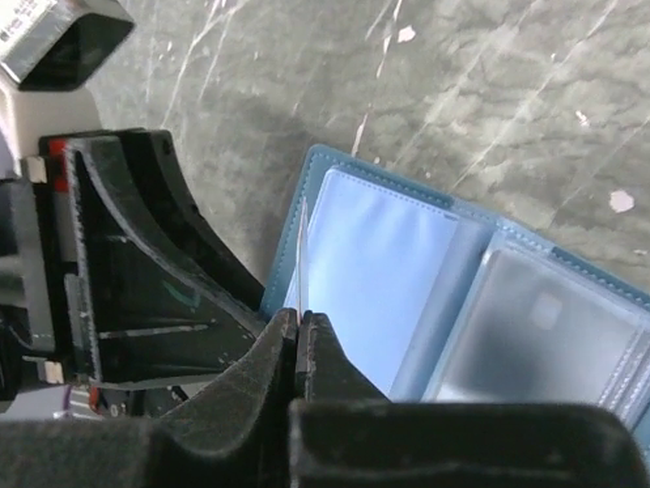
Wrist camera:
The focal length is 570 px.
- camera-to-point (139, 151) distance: 25.1 cm
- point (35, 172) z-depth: 20.9 cm
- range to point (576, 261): 18.9 cm
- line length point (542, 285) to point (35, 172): 18.7 cm
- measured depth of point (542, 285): 19.8 cm
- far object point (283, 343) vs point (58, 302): point (58, 302)
